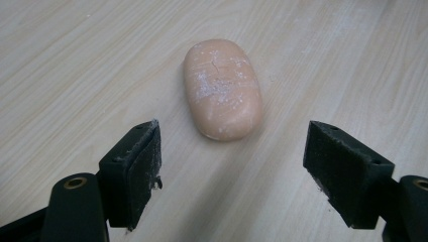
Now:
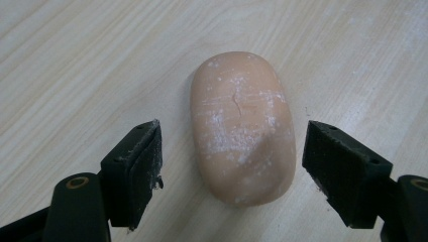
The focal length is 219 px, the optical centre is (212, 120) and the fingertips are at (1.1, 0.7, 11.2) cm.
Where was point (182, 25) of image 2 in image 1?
[175, 32]
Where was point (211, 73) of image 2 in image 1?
[196, 50]
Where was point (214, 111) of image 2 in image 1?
[200, 72]
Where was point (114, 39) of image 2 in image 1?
[127, 44]
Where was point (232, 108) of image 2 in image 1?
[212, 68]
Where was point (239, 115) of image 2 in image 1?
[217, 72]
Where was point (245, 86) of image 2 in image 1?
[220, 55]
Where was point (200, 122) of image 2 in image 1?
[190, 81]
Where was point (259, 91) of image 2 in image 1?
[230, 57]
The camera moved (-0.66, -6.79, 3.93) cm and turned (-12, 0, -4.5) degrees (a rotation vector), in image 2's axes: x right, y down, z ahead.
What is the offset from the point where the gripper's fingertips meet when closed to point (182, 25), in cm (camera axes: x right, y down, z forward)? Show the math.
Same point in image 1: (175, 32)
Lens distortion: small
Corrected for the turn = (175, 32) rotated by (12, 0, 4.5) degrees = (180, -30)
Disparity in y = -30 - 25 = -55 px
Pixels from centre = -30 - 120 = -150 px
Depth = (focal length · move down - pixels from centre · move ahead) / disparity = (219 · (-6.79) - (-150) · 3.93) / (-55) = (-1487.01 - (-589.5)) / (-55) = -897.51 / (-55) = 16.3 cm
Right of the camera = (x - centre x) · depth / focal length = (182 - 212) · 16.3 / 219 = -2.2 cm
Down from the camera = (y - centre y) · depth / focal length = (25 - 120) · 16.3 / 219 = -7.1 cm
From the fingertips = (right, down, depth) - fingertips = (-2.2, -7.1, 16.3) - (1.1, 0.7, 11.2) = (-3.3, -7.8, 5.1) cm
Would the fingertips close on that exact spot? no
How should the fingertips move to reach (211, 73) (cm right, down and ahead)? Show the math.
Same point in image 1: (196, 50)
Lens distortion: small
Corrected for the turn = (196, 50) rotated by (12, 0, 4.5) degrees = (202, -6)
Disparity in y = -6 - 73 = -79 px
Pixels from centre = -6 - 120 = -126 px
Depth = (focal length · move down - pixels from centre · move ahead) / disparity = (219 · (-6.79) - (-126) · 3.93) / (-79) = (-1487.01 - (-495.18)) / (-79) = -991.83 / (-79) = 12.6 cm
Right of the camera = (x - centre x) · depth / focal length = (211 - 212) · 12.6 / 219 = -0.1 cm
Down from the camera = (y - centre y) · depth / focal length = (73 - 120) · 12.6 / 219 = -2.7 cm
From the fingertips = (right, down, depth) - fingertips = (-0.1, -2.7, 12.6) - (1.1, 0.7, 11.2) = (-1.2, -3.4, 1.4) cm
Would the fingertips close on that exact spot? no
